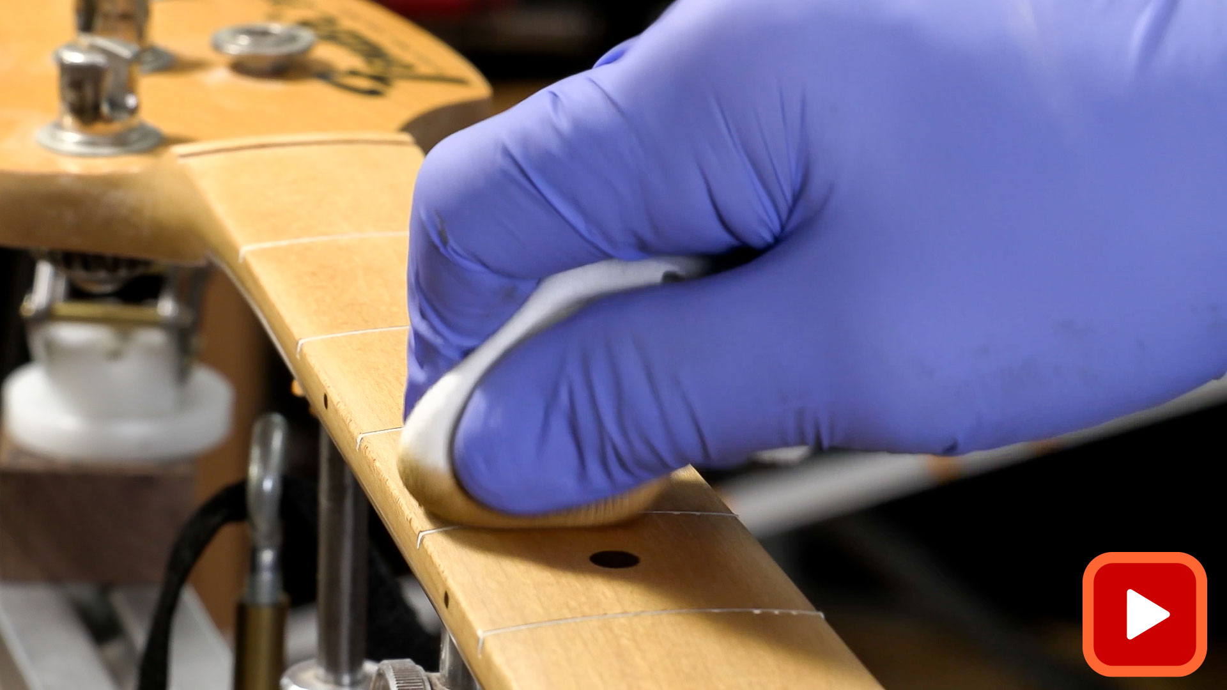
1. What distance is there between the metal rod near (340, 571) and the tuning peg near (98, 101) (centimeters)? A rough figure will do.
~9 cm
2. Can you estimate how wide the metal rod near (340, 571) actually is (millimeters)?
Around 7 mm, I'd say.
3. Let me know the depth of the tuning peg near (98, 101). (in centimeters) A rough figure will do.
Depth: 40 cm.
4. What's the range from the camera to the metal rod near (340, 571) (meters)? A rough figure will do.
That's 0.37 m.
